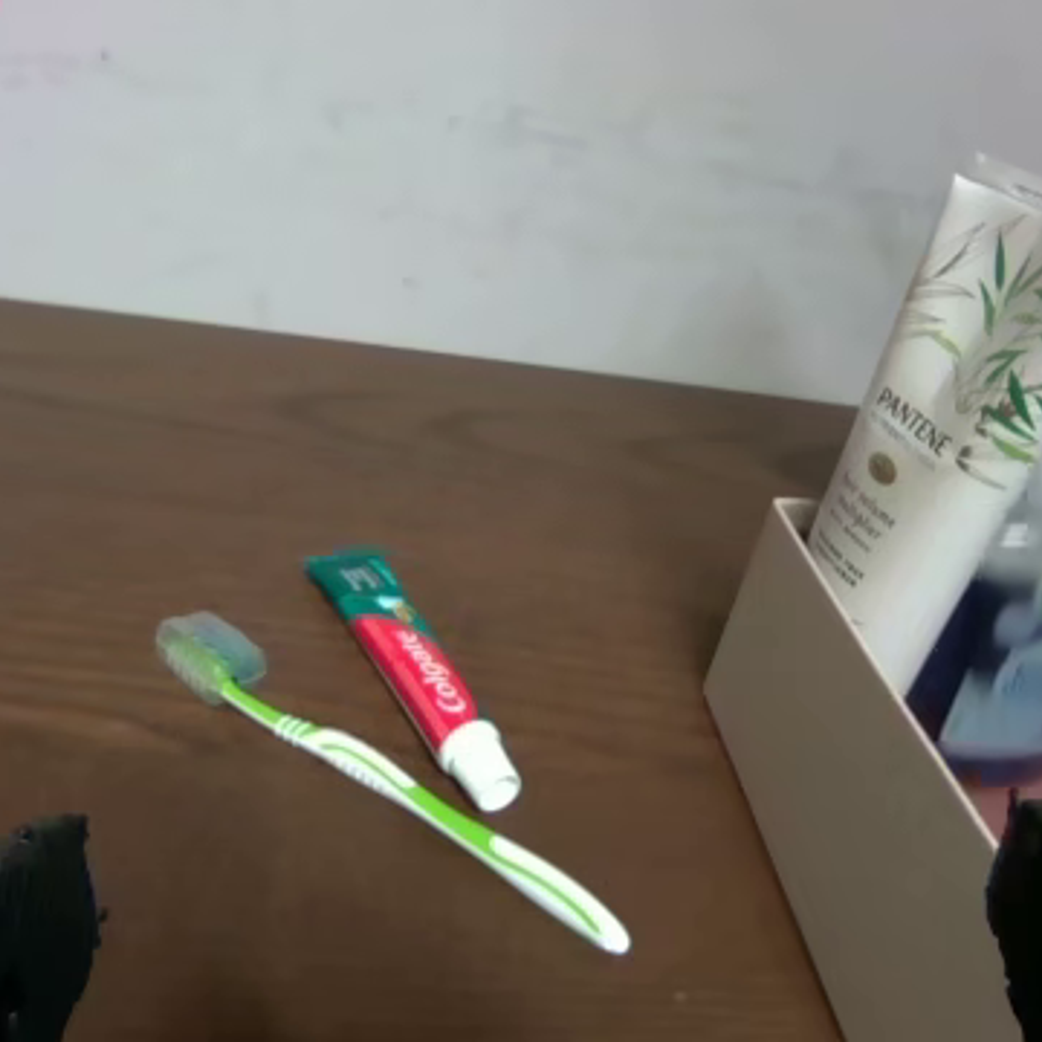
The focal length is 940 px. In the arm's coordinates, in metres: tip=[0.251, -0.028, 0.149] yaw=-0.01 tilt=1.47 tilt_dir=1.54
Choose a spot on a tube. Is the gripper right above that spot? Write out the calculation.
Tube: at (976, 392)
Spot straight below the gripper: below the image
Error right in the image ≈ 0.124 m
Error up in the image ≈ 0.168 m
Image right, in the arm's axes = (cos(yaw), sin(yaw)) = (cos(-0.01), sin(-0.01)) = (1.000, -0.010)
Image up, in the arm's axes = (-sin(yaw), cos(yaw)) = (0.010, 1.000)
Move = error right × image right + error up × image up = 0.124 × (1.000, -0.010) + 0.168 × (0.010, 1.000) = (0.126, 0.167) m
Target = tip + move = (0.251, -0.028) + (0.126, 0.167) = (0.377, 0.139) m
Length of the move = √(0.126² + 0.167²) = 0.209 m
Lined up (within 0.02 m)? 0.209 ≥ 0.02, so no
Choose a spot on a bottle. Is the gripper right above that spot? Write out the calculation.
Bottle: at (1040, 638)
Spot straight below the gripper: below the image
Error right in the image ≈ 0.189 m
Error up in the image ≈ 0.176 m
Image right, in the arm's axes = (cos(yaw), sin(yaw)) = (cos(-0.01), sin(-0.01)) = (1.000, -0.010)
Image up, in the arm's axes = (-sin(yaw), cos(yaw)) = (0.010, 1.000)
Move = error right × image right + error up × image up = 0.189 × (1.000, -0.010) + 0.176 × (0.010, 1.000) = (0.191, 0.174) m
Target = tip + move = (0.251, -0.028) + (0.191, 0.174) = (0.442, 0.146) m
Length of the move = √(0.191² + 0.174²) = 0.258 m
Lined up (within 0.02 m)? 0.258 ≥ 0.02, so no
